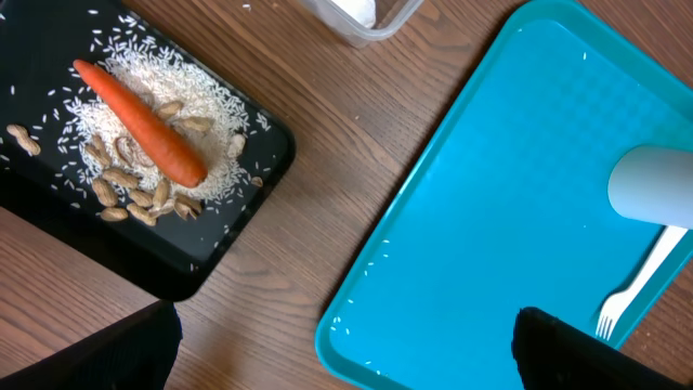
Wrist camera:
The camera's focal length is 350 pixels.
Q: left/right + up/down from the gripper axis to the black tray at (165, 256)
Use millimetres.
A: The gripper should go 172 millimetres left and 123 millimetres down.
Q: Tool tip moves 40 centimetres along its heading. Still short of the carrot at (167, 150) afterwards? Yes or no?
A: No
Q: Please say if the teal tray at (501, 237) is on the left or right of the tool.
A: From what I can see, right.
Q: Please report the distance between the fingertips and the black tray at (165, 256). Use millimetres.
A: 290 millimetres, roughly.
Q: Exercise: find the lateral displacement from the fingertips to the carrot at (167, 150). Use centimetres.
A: 14.3 centimetres left, more or less.
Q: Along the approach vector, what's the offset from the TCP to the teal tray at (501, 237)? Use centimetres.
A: Looks like 22.8 centimetres.
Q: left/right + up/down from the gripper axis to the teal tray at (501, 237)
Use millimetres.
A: To line the gripper up with the teal tray at (501, 237) in its own frame, it should move 155 millimetres right and 121 millimetres down.
